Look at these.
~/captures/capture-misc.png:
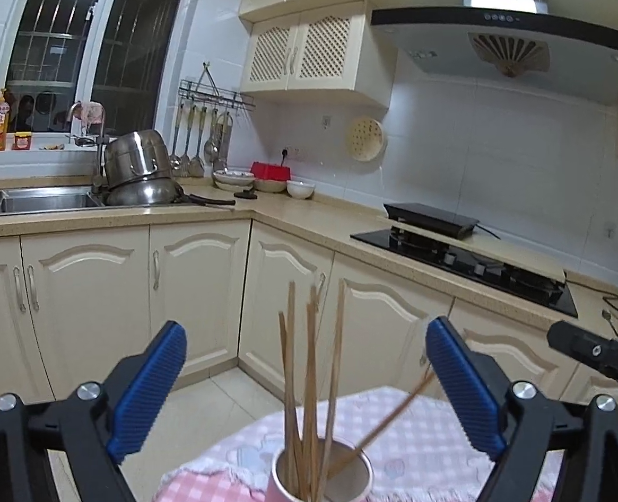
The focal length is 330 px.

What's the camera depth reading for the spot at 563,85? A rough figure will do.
34 inches or so.
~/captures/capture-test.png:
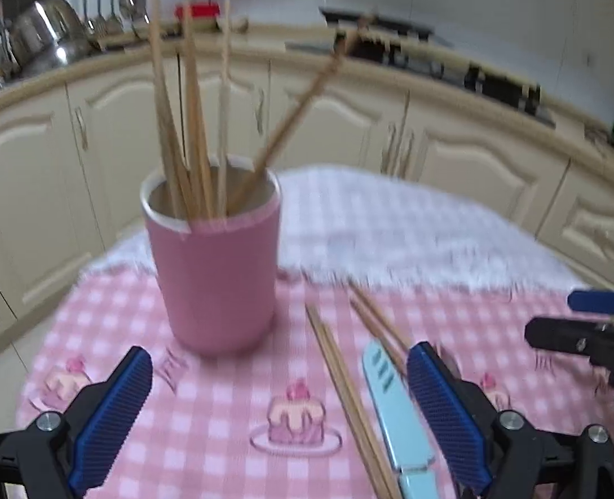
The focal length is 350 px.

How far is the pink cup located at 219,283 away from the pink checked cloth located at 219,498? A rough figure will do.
~5 inches
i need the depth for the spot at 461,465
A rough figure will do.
Roughly 3 inches from the viewpoint.
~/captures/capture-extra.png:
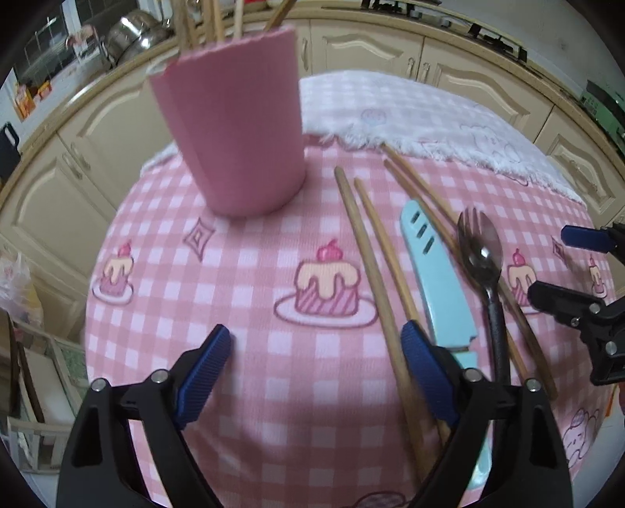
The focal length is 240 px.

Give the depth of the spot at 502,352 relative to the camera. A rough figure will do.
4 inches or so.
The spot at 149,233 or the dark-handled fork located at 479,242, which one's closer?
The dark-handled fork located at 479,242 is the nearer one.
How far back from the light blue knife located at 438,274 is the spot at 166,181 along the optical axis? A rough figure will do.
The spot at 166,181 sits 2 inches further back.
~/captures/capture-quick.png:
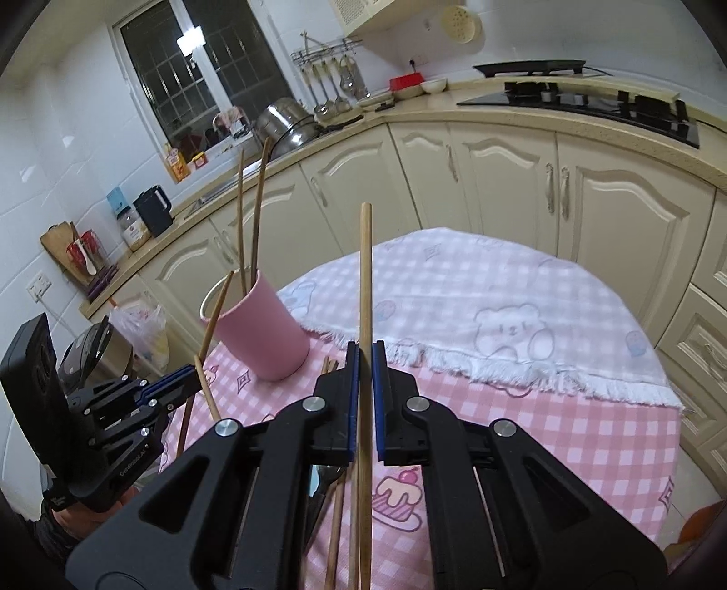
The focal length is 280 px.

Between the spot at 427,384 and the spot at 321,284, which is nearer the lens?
The spot at 427,384 sits closer.
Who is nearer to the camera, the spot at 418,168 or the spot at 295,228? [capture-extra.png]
Closer: the spot at 295,228
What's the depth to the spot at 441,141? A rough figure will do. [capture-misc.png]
The camera is 51 inches from the spot at 441,141.
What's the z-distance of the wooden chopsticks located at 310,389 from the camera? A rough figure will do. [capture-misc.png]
10 inches from the camera.
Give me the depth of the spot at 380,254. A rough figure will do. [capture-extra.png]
About 5 inches.
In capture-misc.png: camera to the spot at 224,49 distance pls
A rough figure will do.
Its depth is about 57 inches.
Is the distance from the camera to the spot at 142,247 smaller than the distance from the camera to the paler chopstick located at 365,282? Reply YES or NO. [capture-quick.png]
NO
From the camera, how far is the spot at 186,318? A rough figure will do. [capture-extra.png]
That's 5 inches.
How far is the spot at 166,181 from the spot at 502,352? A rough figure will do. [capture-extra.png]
It's about 11 inches.
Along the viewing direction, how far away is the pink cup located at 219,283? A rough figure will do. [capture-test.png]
Estimated at 7 inches.
